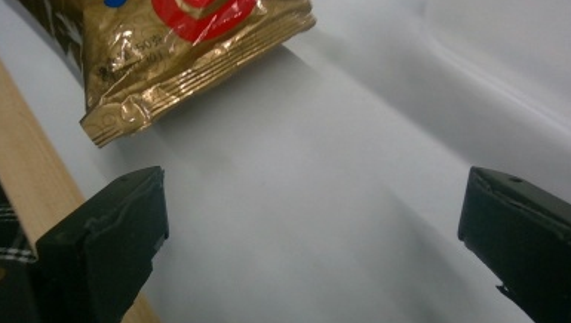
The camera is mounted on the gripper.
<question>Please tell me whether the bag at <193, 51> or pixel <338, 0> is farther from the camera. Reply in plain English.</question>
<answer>Of the two, the bag at <193, 51> and pixel <338, 0>, the farther is pixel <338, 0>.</answer>
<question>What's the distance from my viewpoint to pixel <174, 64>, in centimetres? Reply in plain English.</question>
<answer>The range from the camera to pixel <174, 64> is 12.0 centimetres.</answer>
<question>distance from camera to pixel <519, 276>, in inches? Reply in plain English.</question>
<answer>Seen from the camera, pixel <519, 276> lies at a depth of 2.8 inches.</answer>
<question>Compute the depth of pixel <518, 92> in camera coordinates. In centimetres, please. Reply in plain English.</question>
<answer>The range from the camera to pixel <518, 92> is 13.8 centimetres.</answer>
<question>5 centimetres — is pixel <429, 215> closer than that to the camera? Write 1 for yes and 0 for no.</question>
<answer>0</answer>
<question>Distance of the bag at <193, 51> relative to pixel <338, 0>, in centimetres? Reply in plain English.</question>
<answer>Pixel <338, 0> and the bag at <193, 51> sit about 8.8 centimetres from each other.</answer>
